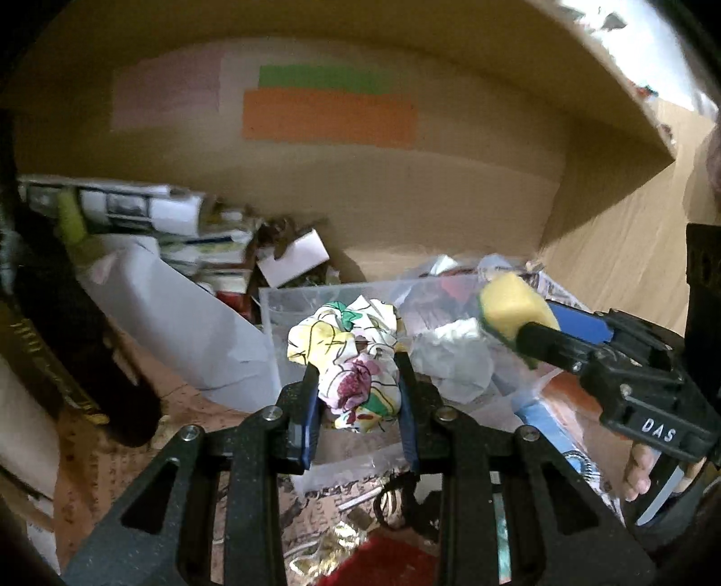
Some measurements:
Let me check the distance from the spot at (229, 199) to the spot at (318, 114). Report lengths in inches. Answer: The distance is about 5.6 in.
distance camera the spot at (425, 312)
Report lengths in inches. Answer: Its depth is about 14.2 in.
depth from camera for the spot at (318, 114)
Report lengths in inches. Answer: 10.2 in, roughly.
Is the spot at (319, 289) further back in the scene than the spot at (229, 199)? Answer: No.
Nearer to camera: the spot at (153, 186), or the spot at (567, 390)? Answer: The spot at (153, 186) is nearer the lens.
